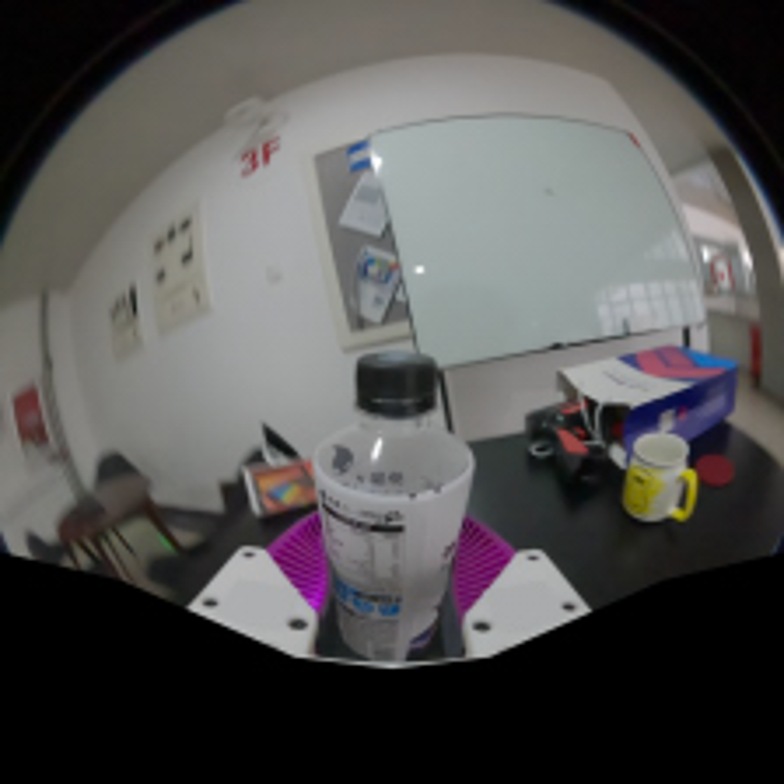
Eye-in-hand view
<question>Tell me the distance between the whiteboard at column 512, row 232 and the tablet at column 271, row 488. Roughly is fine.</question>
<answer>938 millimetres</answer>
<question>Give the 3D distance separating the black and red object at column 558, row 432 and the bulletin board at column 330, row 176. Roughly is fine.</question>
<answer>1403 millimetres</answer>
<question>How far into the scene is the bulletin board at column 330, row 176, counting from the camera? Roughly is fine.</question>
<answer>1156 millimetres</answer>
